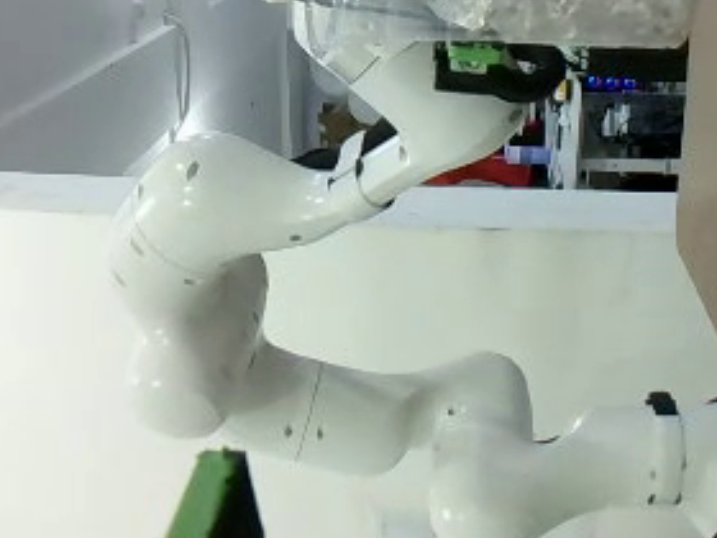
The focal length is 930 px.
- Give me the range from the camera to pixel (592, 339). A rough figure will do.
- Approximately 199 cm
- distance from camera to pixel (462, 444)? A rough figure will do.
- Approximately 89 cm
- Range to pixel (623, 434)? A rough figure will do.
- Approximately 89 cm
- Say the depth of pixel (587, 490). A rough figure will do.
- Approximately 88 cm
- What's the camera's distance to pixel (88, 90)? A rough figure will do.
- Approximately 332 cm
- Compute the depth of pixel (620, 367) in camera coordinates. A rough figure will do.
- Approximately 201 cm
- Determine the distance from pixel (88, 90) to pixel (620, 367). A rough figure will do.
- Approximately 227 cm
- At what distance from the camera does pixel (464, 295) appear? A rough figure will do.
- Approximately 200 cm
